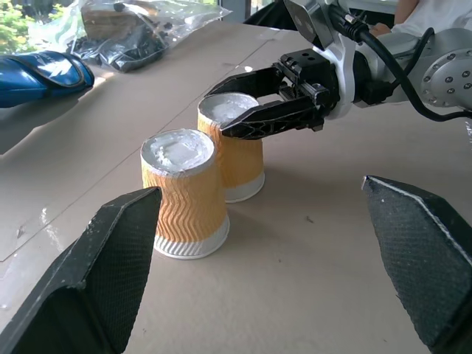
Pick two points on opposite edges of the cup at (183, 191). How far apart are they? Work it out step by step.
True size ≈ 10.4 cm
Edges: (173, 130), (195, 258)
Size in pixels = √((195 − 173)² + (258 − 130)²) = 130 px
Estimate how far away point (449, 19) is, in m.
0.91
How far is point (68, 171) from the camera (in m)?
0.32
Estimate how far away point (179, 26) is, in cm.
62.1
